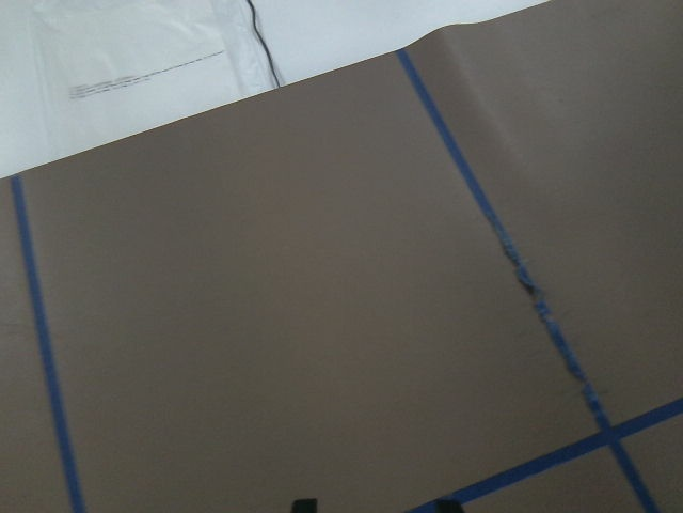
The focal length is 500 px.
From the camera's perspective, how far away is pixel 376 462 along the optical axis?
379 mm

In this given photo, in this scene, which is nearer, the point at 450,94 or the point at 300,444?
the point at 300,444

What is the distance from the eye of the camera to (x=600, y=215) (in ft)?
1.442

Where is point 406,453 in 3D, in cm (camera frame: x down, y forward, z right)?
(14.9, 38.0, 4.9)

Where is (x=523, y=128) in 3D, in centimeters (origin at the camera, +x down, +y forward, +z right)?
(-12.4, 47.1, 17.2)

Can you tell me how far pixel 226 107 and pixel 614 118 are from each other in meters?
0.374

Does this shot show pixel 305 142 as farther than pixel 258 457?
Yes

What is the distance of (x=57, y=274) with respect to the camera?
0.439 m

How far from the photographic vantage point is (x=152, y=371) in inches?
16.06

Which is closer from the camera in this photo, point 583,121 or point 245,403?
point 245,403

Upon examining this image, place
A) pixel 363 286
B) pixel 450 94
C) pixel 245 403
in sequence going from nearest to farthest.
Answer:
pixel 245 403
pixel 363 286
pixel 450 94

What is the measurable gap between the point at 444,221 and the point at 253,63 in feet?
1.162

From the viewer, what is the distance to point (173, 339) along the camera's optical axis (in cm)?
41.6

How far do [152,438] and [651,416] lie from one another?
15.33 inches

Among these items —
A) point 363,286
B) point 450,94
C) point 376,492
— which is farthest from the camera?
point 450,94

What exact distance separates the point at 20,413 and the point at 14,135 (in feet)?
1.214

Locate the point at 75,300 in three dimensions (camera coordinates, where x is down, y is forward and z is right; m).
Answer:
(0.036, 0.431, -0.232)

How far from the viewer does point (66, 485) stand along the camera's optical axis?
381mm

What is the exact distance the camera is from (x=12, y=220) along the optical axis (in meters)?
0.458

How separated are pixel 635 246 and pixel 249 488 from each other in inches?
14.85

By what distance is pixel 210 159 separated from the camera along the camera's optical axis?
0.472 metres

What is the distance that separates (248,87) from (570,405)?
49.9 centimetres

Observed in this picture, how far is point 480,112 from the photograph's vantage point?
1.570 ft
